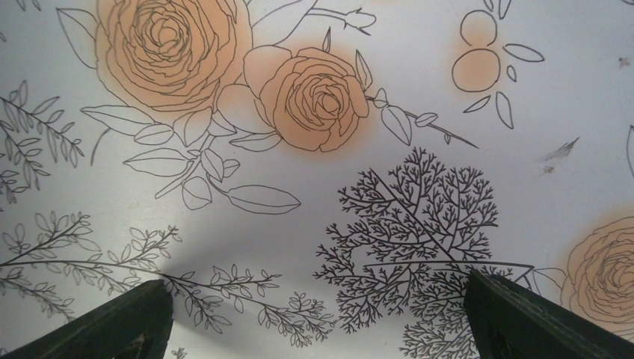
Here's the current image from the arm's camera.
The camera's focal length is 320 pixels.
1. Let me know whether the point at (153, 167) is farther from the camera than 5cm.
Yes
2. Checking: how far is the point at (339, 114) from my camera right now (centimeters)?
Approx. 8.6cm
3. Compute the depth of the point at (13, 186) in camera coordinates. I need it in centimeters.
Approx. 9.0cm
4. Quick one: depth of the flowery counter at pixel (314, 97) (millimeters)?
Approx. 85mm
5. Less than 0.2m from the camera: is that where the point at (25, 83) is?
Yes
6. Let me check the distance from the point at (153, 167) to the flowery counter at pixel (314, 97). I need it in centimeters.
Approx. 4.9cm
